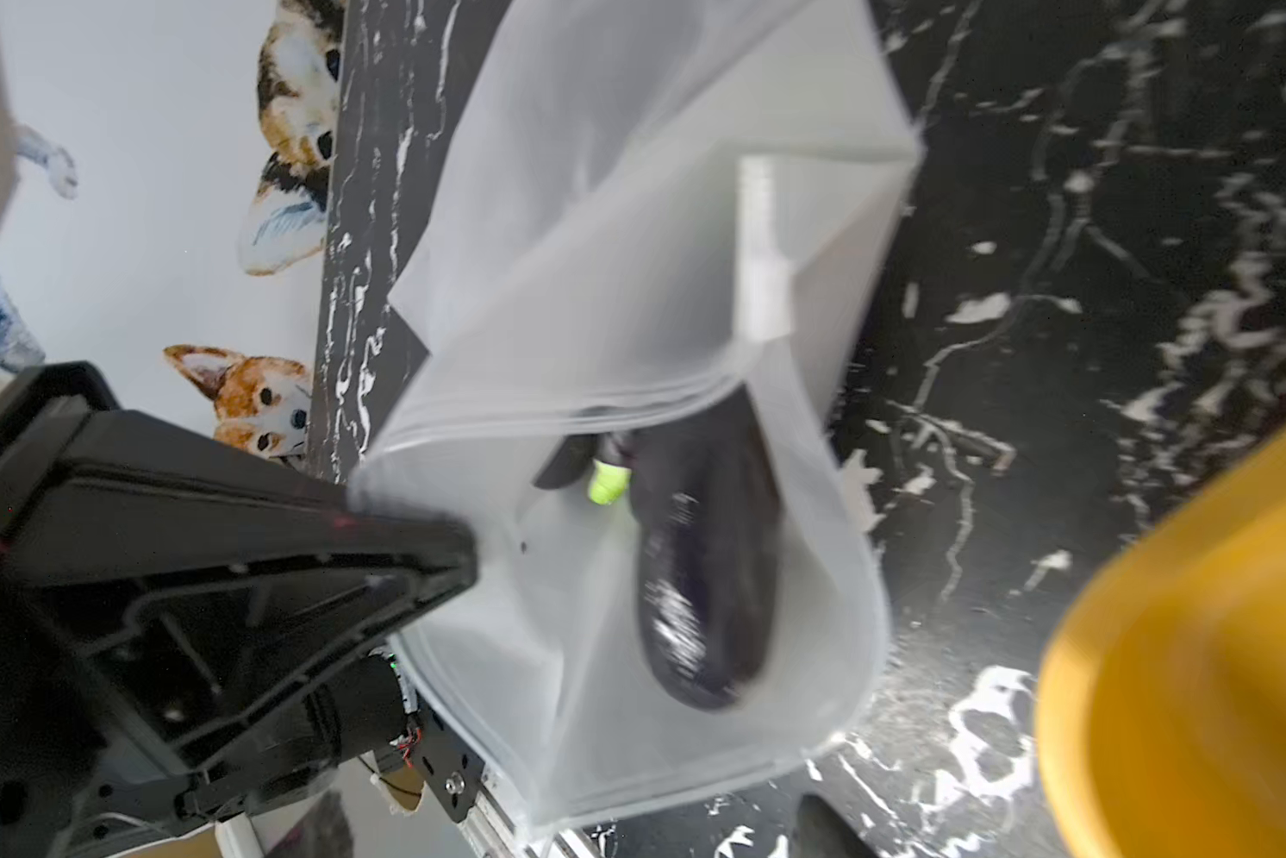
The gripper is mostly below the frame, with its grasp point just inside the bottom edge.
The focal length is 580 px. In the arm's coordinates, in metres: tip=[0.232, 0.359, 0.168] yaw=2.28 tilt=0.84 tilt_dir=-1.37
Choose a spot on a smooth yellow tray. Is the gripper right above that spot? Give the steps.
Smooth yellow tray: pixel (1231, 685)
Where the gripper would land: (882, 618)
Offset right in the image ≈ 0.082 m
Offset up in the image ≈ 0.002 m
Image right, in the arm's axes = (cos(yaw), sin(yaw)) = (cos(2.28), sin(2.28)) = (-0.651, 0.759)
Image up, in the arm's axes = (-sin(yaw), cos(yaw)) = (-0.759, -0.651)
Move = offset right · image right + offset up · image up = 0.082 · (-0.651, 0.759) + 0.002 · (-0.759, -0.651) = (-0.055, 0.061) m
Target = tip + move = (0.232, 0.359) + (-0.055, 0.061) = (0.177, 0.420) m
Distance to move = √((-0.055)² + 0.061²) = 0.082 m
Lined up (within 0.02 m)? 0.082 ≥ 0.02, so no
